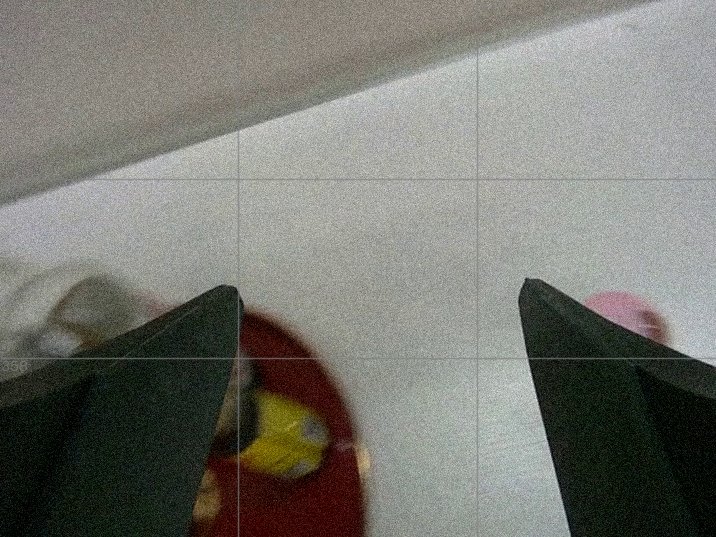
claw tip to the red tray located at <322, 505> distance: 25.0 centimeters
